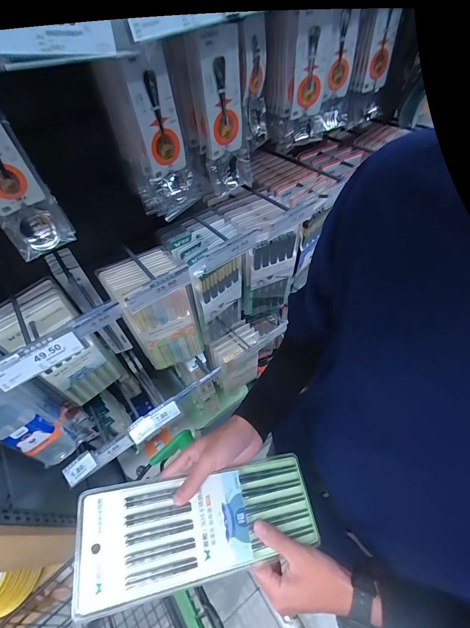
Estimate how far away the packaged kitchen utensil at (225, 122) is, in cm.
44.5
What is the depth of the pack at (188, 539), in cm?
36.9
